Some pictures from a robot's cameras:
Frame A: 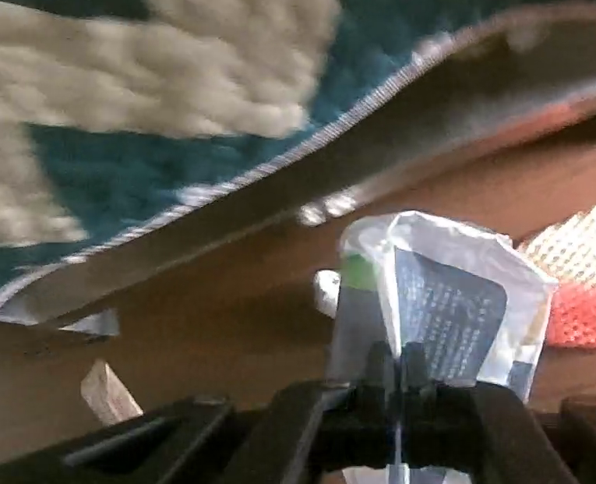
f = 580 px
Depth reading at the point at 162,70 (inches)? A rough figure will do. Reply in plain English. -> The range from the camera to the point at 162,70 is 8 inches.
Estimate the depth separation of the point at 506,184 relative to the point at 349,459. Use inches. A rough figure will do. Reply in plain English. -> The point at 506,184 is farther from the camera than the point at 349,459 by 13 inches.
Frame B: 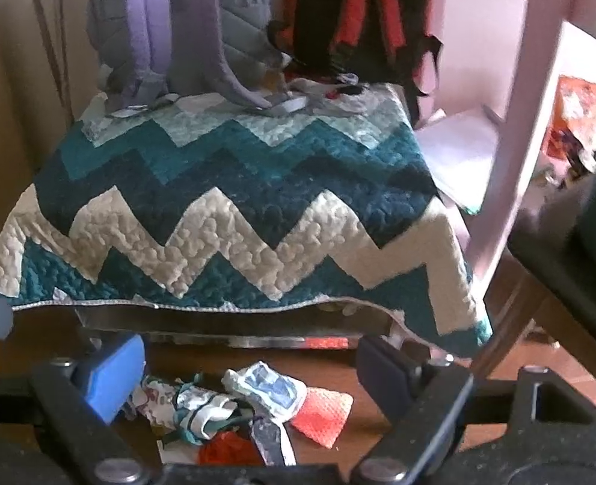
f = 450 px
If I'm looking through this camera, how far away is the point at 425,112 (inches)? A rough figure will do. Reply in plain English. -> In this image, the depth of the point at 425,112 is roughly 35 inches.
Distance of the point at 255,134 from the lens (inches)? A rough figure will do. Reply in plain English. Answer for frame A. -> The point at 255,134 is at a depth of 10 inches.
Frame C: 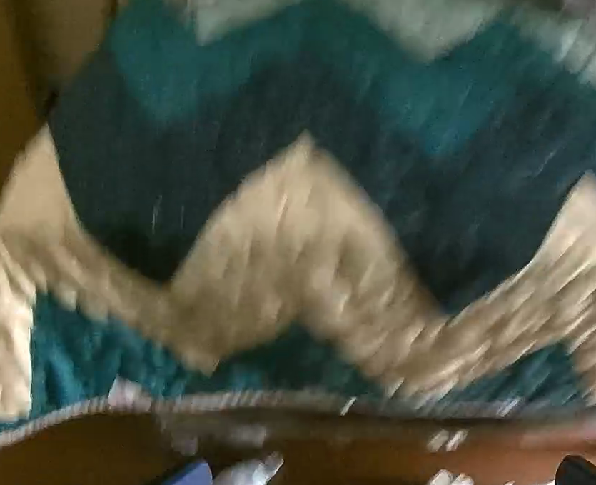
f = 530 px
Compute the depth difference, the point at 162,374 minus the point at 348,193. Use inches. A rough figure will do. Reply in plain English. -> Relative to the camera, the point at 162,374 is deeper than the point at 348,193 by 3 inches.
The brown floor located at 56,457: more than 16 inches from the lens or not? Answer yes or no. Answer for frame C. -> yes
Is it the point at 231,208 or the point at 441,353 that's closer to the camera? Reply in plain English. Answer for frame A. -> Depth-wise, of the point at 231,208 and the point at 441,353, the nearer is the point at 441,353.
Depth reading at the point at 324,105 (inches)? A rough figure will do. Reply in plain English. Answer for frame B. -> From the lens, the point at 324,105 is about 31 inches away.
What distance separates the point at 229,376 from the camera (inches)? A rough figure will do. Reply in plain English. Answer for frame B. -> The range from the camera to the point at 229,376 is 32 inches.
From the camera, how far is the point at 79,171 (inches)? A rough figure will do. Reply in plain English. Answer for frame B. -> Seen from the camera, the point at 79,171 lies at a depth of 25 inches.
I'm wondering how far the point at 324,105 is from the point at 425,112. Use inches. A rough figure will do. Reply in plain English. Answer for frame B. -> The point at 425,112 and the point at 324,105 sit about 10 inches from each other.
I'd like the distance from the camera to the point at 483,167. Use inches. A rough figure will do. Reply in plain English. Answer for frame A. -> The camera is separated from the point at 483,167 by 17 inches.
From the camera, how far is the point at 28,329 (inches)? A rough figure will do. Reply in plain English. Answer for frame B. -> The point at 28,329 lies at roughly 35 inches from the camera.
